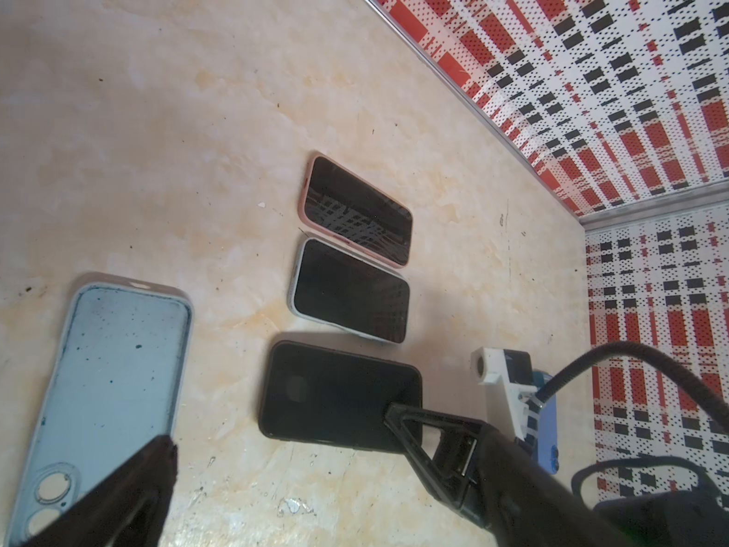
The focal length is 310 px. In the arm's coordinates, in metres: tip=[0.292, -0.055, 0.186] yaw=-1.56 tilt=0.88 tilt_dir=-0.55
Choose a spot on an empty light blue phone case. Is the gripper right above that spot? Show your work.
Empty light blue phone case: pixel (118, 376)
Spot straight below the gripper: (198, 397)
Error right in the image ~ -0.053 m
Error up in the image ~ 0.017 m
Image right, in the arm's axes = (cos(yaw), sin(yaw)) = (cos(-1.56), sin(-1.56)) = (0.011, -1.000)
Image up, in the arm's axes = (-sin(yaw), cos(yaw)) = (1.000, 0.011)
Move = error right * image right + error up * image up = -0.053 * (0.011, -1.000) + 0.017 * (1.000, 0.011) = (0.016, 0.053) m
Target = tip + move = (0.292, -0.055) + (0.016, 0.053) = (0.308, -0.002) m
Length of the move = sqrt(0.016**2 + 0.053**2) = 0.055 m
Lined up (within 0.02 m)? 0.055 >= 0.02, so no
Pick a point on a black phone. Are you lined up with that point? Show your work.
Black phone: pixel (334, 394)
Spot straight below the gripper: (198, 397)
Error right in the image ~ 0.123 m
Error up in the image ~ -0.004 m
Image right, in the arm's axes = (cos(yaw), sin(yaw)) = (cos(-1.56), sin(-1.56)) = (0.011, -1.000)
Image up, in the arm's axes = (-sin(yaw), cos(yaw)) = (1.000, 0.011)
Move = error right * image right + error up * image up = 0.123 * (0.011, -1.000) + (-0.004) * (1.000, 0.011) = (-0.003, -0.123) m
Target = tip + move = (0.292, -0.055) + (-0.003, -0.123) = (0.289, -0.178) m
Length of the move = sqrt((-0.003)**2 + (-0.123)**2) = 0.123 m
Lined up (within 0.02 m)? 0.123 >= 0.02, so no
